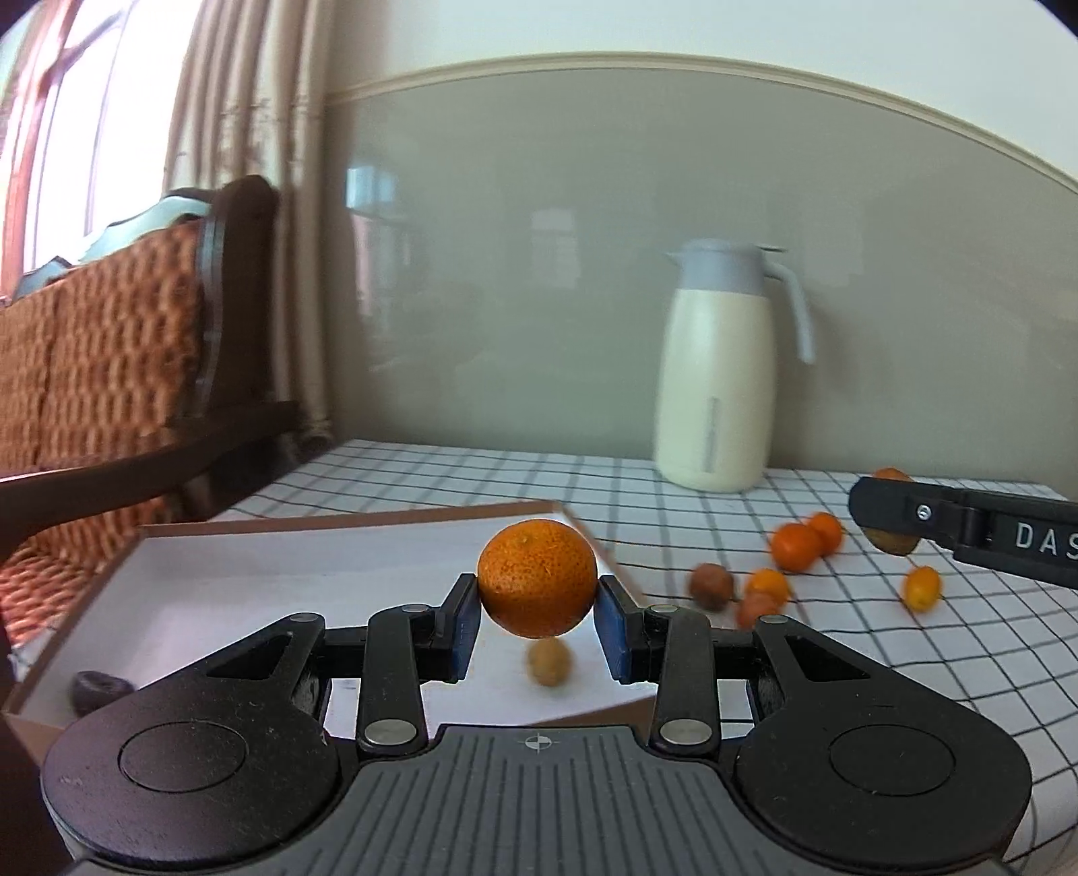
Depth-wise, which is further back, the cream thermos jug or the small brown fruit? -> The cream thermos jug.
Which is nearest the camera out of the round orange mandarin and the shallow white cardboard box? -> The round orange mandarin.
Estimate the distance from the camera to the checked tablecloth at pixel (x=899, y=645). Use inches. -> 10.1 in.
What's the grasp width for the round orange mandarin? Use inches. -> 1.3 in.
